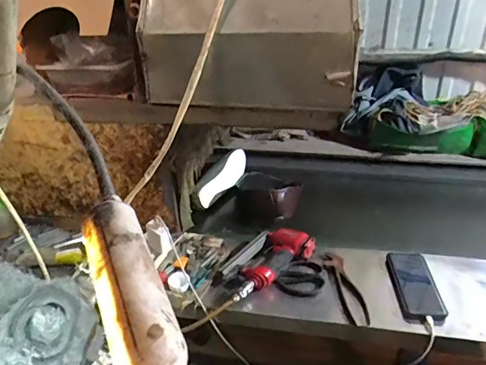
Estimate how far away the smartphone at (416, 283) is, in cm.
90.1
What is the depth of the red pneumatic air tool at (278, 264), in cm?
97.5
